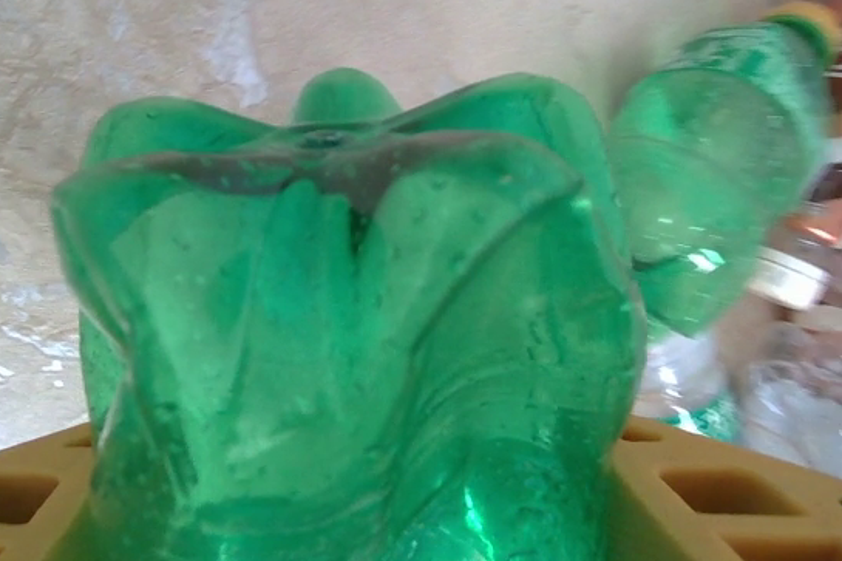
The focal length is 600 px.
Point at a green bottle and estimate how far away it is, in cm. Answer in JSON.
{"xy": [719, 138], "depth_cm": 17.3}
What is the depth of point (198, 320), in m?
0.055
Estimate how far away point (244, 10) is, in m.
0.162
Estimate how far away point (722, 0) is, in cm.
24.6
